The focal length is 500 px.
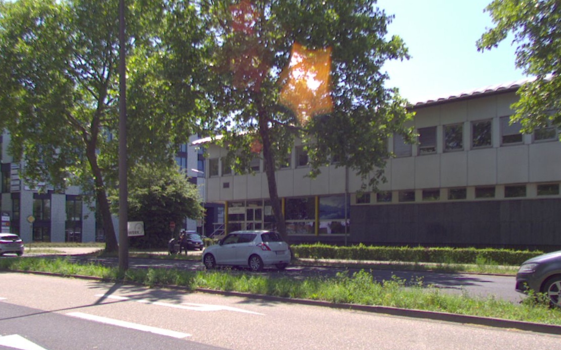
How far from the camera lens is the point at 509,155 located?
26237mm

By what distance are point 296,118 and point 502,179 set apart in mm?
12179

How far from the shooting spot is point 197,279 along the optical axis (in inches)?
487

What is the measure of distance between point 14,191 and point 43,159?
32951 mm

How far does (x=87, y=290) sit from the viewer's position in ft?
40.6

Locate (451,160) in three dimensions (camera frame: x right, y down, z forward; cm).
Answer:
(937, -71, 2815)

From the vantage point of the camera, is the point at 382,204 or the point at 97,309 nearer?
the point at 97,309

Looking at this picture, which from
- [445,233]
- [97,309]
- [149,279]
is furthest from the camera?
[445,233]

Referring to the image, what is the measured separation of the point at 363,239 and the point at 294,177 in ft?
21.8

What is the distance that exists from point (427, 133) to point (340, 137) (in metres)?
10.0

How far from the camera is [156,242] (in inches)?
1767

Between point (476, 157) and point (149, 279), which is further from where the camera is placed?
point (476, 157)

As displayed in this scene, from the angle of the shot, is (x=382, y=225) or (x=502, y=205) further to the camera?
(x=382, y=225)

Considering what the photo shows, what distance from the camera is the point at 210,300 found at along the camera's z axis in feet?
34.8

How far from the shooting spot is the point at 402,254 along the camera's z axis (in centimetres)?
2460

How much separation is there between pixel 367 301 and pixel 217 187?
31600 millimetres

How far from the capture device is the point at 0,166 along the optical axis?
64.2 metres

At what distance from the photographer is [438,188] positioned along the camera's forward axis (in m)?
28.5

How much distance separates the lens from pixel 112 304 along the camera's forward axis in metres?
10.1

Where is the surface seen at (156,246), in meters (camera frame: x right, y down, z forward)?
(-11.34, 6.33, 44.89)

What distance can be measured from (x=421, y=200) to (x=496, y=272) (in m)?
13.8

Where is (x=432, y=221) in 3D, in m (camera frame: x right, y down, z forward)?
(8.65, 2.63, 29.02)

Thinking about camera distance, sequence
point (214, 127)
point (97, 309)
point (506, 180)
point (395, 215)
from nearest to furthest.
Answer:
1. point (97, 309)
2. point (214, 127)
3. point (506, 180)
4. point (395, 215)
